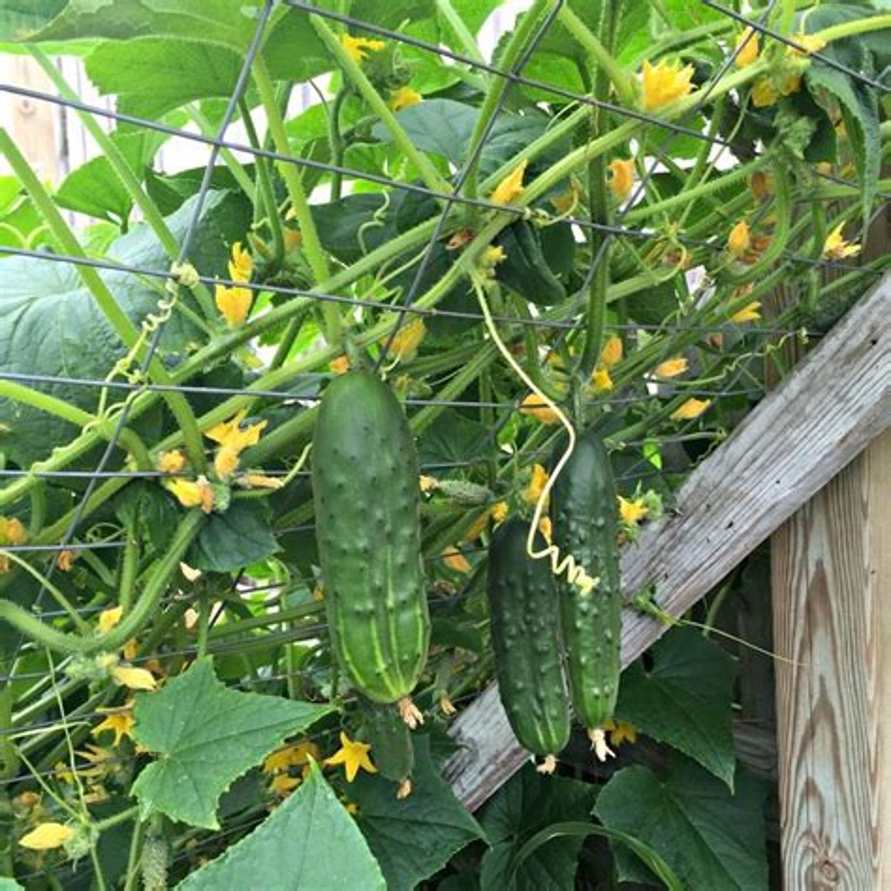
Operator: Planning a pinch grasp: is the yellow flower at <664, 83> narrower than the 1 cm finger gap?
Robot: Nope.
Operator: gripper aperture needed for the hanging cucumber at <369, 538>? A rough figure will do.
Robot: Best guess: 4 cm.
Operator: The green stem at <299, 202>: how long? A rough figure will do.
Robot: Approximately 14 cm.
